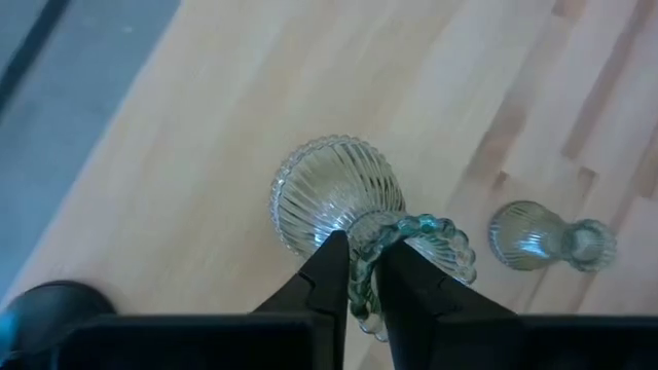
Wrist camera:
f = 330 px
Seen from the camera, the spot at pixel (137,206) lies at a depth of 0.191 metres.
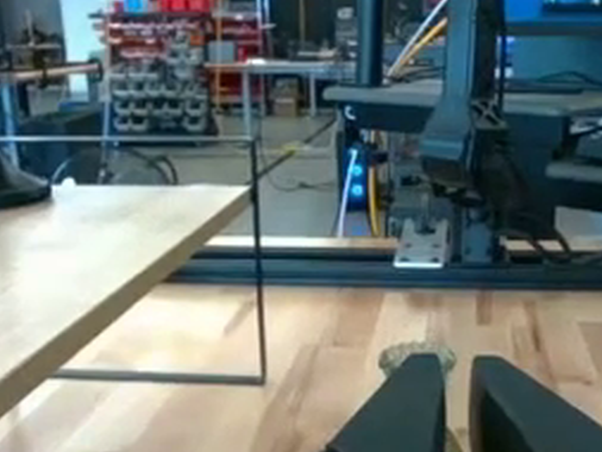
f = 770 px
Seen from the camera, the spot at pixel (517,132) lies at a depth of 1.095 metres.
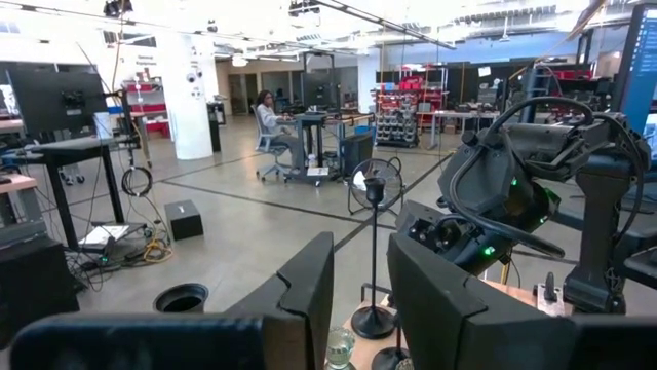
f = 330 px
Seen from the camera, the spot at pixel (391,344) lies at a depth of 0.474 metres.
